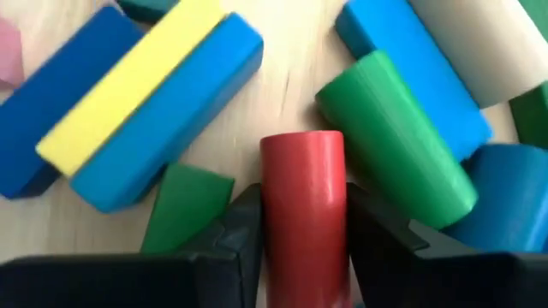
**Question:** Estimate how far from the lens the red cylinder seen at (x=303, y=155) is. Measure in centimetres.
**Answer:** 8.5 centimetres.

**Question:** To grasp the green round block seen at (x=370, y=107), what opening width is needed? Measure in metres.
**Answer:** 0.026 metres.

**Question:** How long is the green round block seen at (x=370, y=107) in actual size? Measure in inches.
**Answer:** 2.4 inches.

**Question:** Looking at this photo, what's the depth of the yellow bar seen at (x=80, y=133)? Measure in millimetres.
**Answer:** 82 millimetres.

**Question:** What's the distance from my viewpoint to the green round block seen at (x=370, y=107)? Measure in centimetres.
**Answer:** 9.3 centimetres.

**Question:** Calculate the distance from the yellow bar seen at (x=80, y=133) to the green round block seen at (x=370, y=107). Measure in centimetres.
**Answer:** 9.1 centimetres.

